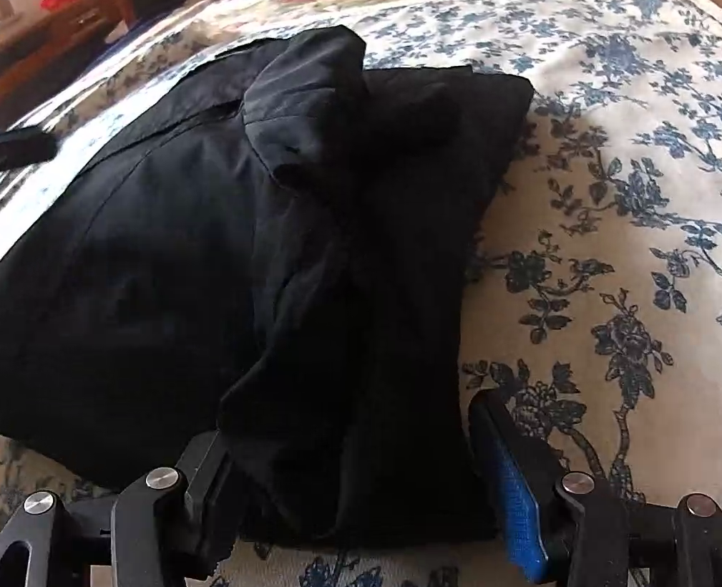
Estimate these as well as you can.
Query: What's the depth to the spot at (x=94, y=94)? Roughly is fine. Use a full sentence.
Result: The distance between the lens and the spot at (x=94, y=94) is 0.53 m.
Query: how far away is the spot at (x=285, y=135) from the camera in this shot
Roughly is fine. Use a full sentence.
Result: The estimated depth of the spot at (x=285, y=135) from the camera is 0.13 m.
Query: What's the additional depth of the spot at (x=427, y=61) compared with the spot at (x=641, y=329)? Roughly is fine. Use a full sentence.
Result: The distance from the camera to the spot at (x=427, y=61) exceeds that to the spot at (x=641, y=329) by 0.23 m.
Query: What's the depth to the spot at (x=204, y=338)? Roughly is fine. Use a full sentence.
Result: Seen from the camera, the spot at (x=204, y=338) lies at a depth of 0.12 m.
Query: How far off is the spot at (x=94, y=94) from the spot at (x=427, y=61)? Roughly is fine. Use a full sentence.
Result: Measured point to point, the spot at (x=427, y=61) and the spot at (x=94, y=94) are 0.51 m apart.
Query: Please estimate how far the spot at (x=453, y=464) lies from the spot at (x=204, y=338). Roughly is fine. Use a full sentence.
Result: A string stretched from the spot at (x=453, y=464) to the spot at (x=204, y=338) would measure 0.07 m.
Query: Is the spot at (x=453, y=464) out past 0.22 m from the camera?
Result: no
